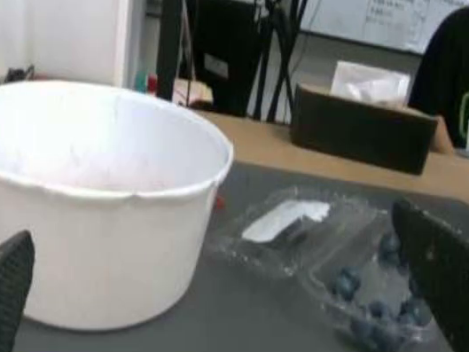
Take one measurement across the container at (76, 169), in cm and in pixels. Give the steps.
Physical span ~ 21.8 cm
Endpoints: (28, 315), (105, 86)
Span in the image = sqrt((105 - 28)**2 + (315 - 86)**2) = 242 px
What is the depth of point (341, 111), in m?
0.740
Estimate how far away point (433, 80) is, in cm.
188.6
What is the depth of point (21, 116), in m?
0.413
